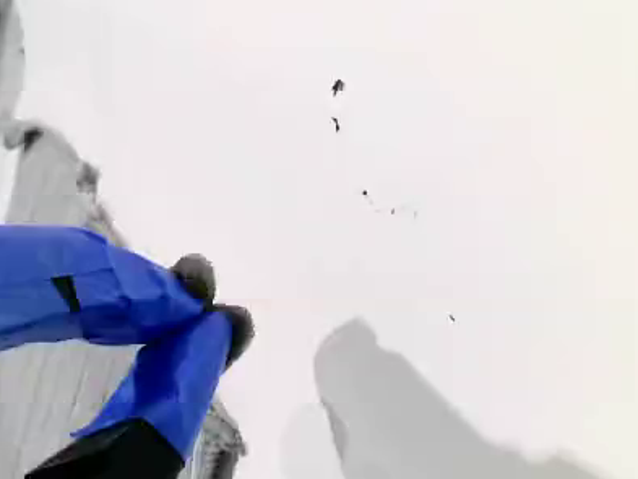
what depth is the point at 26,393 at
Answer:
33.6 centimeters
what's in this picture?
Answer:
a blue gripper with dark fingertips is over a bright white surface with a few small black specks and a shadow on it, and there's something greyish-white and rumpled along the left side.
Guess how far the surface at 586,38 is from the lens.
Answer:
11.2 centimeters
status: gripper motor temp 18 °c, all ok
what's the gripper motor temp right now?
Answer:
18 °c
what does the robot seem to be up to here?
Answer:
it might be cleaning or picking at the dark specks on the white surface, but it's hard to be sure.
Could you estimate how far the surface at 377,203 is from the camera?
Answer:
14.6 centimeters
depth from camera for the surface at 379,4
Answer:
15.6 centimeters
